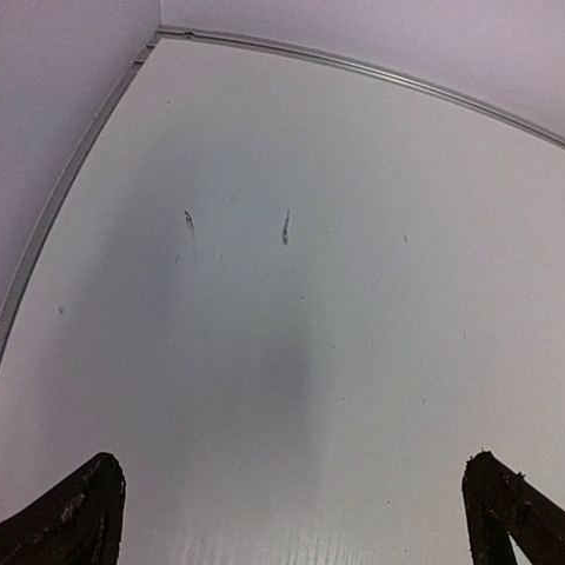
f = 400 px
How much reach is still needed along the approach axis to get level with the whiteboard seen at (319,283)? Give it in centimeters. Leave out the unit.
15.8

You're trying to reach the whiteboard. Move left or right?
right

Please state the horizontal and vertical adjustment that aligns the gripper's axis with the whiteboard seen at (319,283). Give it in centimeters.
right 1.3; down 2.3

